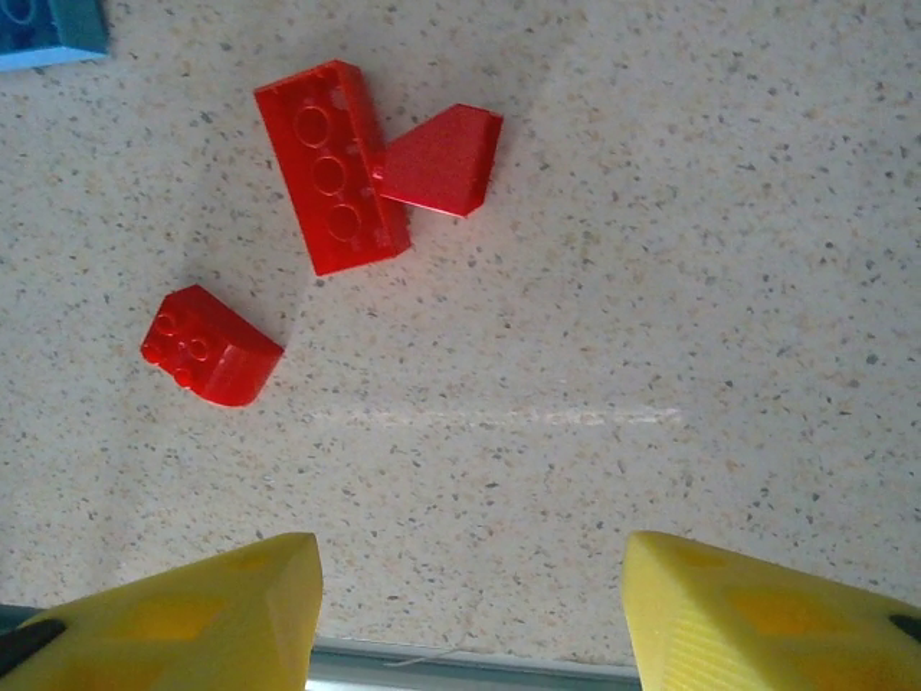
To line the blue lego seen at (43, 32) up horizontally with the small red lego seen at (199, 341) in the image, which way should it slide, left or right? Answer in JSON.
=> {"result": "right"}
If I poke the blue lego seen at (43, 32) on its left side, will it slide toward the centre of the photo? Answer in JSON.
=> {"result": "yes"}
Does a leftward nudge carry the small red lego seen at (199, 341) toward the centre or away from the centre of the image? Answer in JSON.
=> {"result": "away from the centre"}
